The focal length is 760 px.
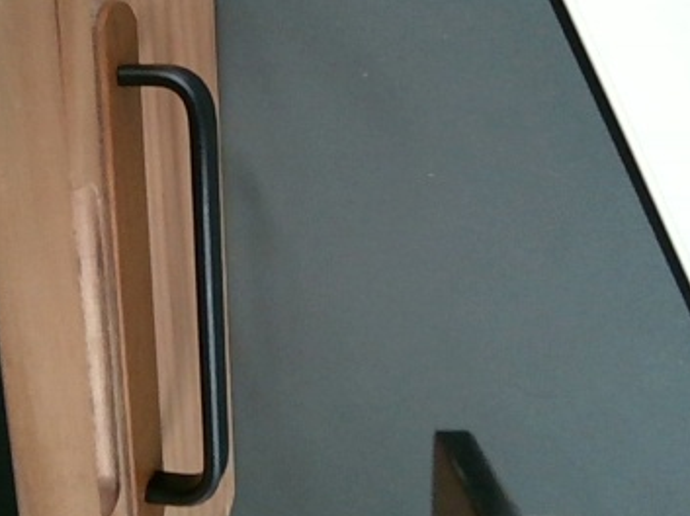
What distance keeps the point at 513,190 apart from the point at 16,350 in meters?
0.253

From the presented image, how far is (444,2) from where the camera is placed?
1.150 ft

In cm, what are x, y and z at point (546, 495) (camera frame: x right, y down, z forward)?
(10.5, 12.4, 42.6)

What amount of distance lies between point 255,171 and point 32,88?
7.77 inches

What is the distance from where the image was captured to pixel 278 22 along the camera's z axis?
1.192ft

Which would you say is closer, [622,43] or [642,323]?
[622,43]

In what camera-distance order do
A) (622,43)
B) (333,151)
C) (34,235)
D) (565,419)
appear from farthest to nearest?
1. (565,419)
2. (333,151)
3. (622,43)
4. (34,235)

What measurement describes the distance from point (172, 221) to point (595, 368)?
227 mm

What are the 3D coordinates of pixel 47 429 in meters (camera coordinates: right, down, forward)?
(-0.087, 0.050, 0.216)

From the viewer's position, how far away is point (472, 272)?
392 mm

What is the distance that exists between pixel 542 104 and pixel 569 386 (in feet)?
0.474

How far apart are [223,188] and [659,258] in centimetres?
21.6

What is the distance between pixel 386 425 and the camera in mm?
426

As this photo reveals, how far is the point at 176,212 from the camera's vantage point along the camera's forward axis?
30.9cm

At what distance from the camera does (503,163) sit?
0.372 m

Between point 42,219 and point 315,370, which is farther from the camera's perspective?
point 315,370

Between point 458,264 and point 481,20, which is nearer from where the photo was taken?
point 481,20

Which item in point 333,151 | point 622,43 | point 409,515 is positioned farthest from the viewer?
point 409,515

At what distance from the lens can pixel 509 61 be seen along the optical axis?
356 millimetres

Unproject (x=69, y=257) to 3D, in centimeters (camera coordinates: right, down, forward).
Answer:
(-8.5, 0.0, 22.6)

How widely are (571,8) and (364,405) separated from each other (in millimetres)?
228

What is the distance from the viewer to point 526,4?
347 mm

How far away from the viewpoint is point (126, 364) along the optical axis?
0.891 ft
